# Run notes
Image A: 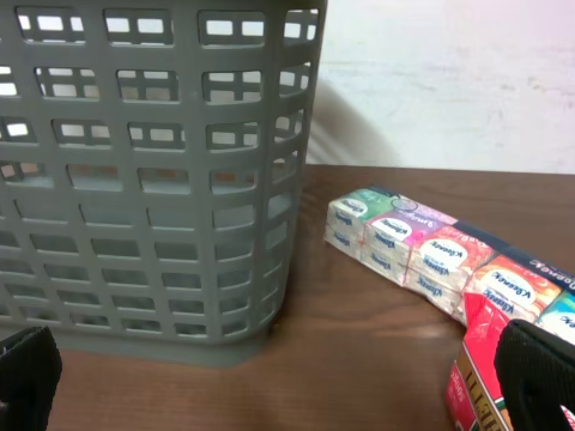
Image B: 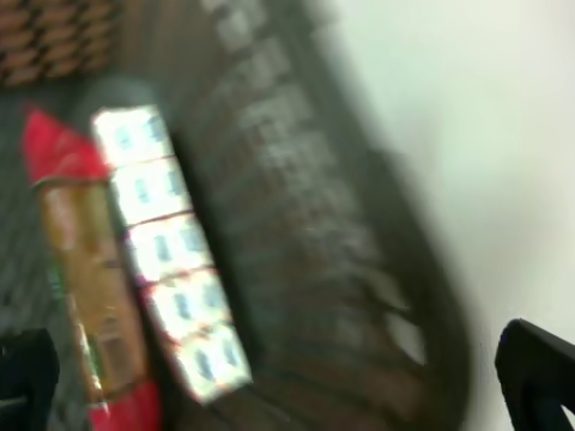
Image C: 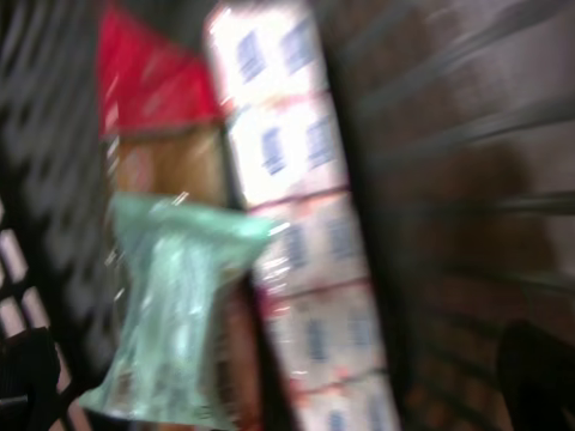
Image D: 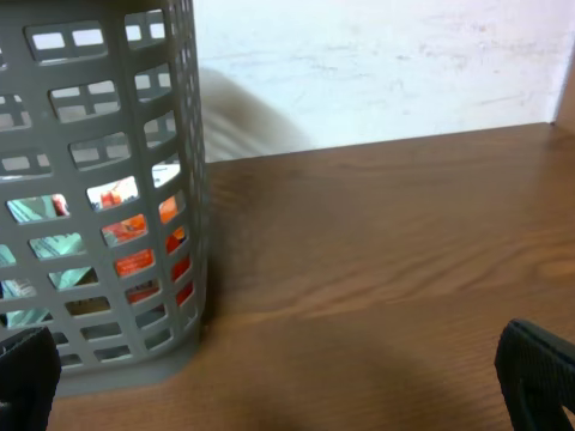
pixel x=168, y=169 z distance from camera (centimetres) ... 22
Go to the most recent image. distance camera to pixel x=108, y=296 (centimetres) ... 22
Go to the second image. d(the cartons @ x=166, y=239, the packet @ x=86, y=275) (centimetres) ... 7
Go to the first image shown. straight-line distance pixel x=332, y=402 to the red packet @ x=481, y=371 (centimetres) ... 10
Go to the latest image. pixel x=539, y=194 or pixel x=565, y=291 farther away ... pixel x=539, y=194
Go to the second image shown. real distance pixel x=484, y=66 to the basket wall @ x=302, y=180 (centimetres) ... 18
